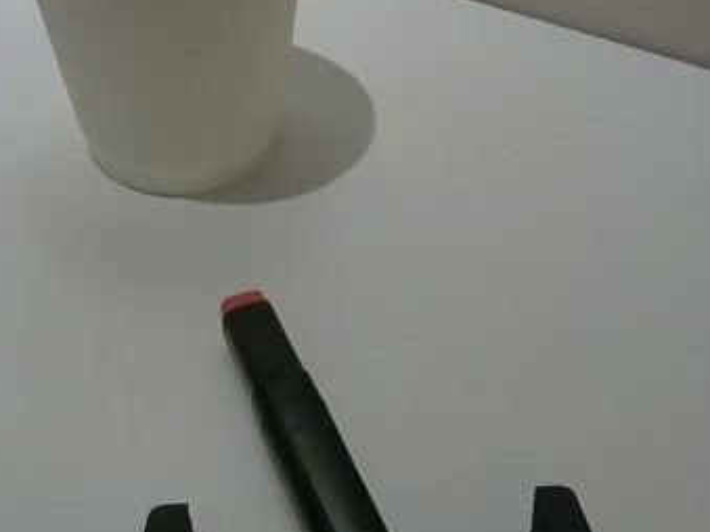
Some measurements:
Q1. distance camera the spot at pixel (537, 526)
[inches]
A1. 6.7 inches

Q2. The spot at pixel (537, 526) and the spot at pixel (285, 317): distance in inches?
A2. 3.8 inches

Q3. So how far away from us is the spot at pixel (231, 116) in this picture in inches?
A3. 9.9 inches

